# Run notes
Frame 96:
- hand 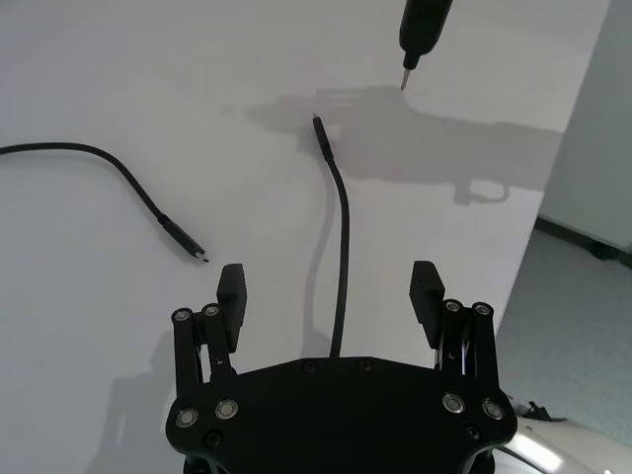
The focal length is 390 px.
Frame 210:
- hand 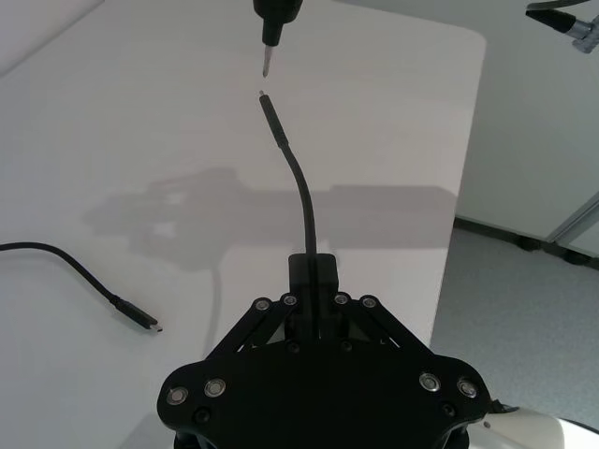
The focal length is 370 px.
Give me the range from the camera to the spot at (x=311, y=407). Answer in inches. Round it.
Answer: 4 in
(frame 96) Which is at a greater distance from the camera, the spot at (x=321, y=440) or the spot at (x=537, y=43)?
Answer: the spot at (x=537, y=43)
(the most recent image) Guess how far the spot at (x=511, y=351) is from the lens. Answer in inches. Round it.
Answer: 47 in
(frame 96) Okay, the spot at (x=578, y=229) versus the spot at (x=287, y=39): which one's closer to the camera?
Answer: the spot at (x=287, y=39)
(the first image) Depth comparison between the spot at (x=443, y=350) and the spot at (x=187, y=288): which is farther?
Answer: the spot at (x=187, y=288)
